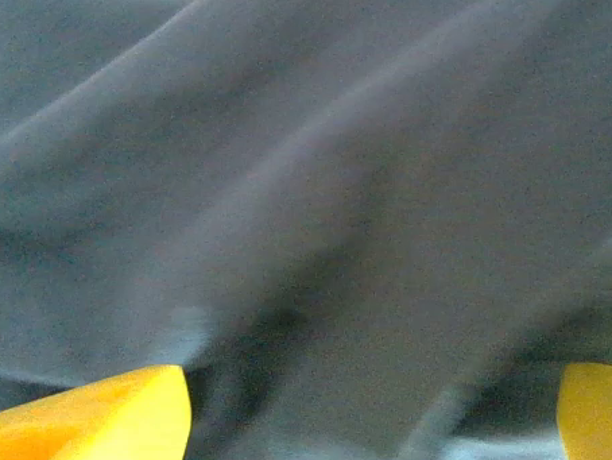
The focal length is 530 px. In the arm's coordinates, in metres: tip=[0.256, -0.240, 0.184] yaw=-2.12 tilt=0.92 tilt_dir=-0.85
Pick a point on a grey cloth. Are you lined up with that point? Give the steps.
Grey cloth: at (341, 178)
Where the gripper would land if lowered straight down: (367, 394)
Gap right in the image ~ -0.008 m
Gap up in the image ~ 0.036 m
Image right, in the arm's axes = (cos(yaw), sin(yaw)) = (cos(-2.12), sin(-2.12)) = (-0.522, -0.853)
Image up, in the arm's axes = (-sin(yaw), cos(yaw)) = (0.853, -0.522)
Move = gap right * image right + gap up * image up = -0.008 * (-0.522, -0.853) + 0.036 * (0.853, -0.522) = (0.035, -0.012) m
Goal = tip + move = (0.256, -0.240) + (0.035, -0.012) = (0.291, -0.252) m
Length of the move = sqrt(0.035**2 + (-0.012)**2) = 0.037 m
Lined up (within 0.02 m)? 0.037 >= 0.02, so no
